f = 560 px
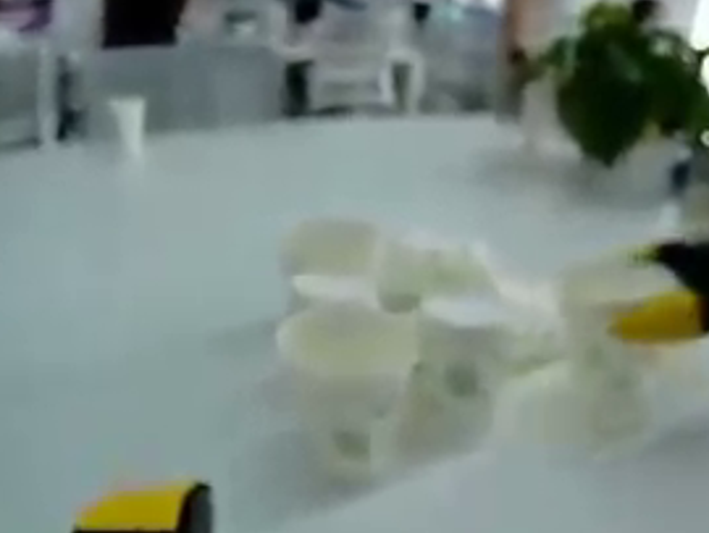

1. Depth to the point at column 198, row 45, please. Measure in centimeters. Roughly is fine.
108
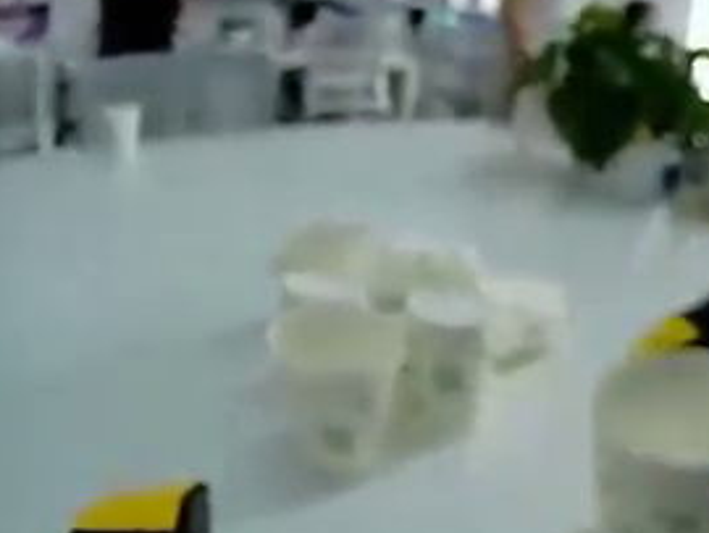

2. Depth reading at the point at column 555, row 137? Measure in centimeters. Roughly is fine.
88
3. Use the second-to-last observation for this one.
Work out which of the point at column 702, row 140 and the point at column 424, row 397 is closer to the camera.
point at column 424, row 397
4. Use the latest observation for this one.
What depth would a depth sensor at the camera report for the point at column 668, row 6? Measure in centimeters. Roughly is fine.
457
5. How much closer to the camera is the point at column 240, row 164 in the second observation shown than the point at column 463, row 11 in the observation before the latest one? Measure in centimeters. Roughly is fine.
425
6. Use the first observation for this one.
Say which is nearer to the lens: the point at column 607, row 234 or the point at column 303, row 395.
point at column 303, row 395
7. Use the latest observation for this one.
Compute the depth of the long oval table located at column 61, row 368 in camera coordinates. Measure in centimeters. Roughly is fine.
39
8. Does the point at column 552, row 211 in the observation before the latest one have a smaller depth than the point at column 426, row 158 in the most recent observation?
Yes
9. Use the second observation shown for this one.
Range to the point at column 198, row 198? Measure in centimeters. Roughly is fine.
75
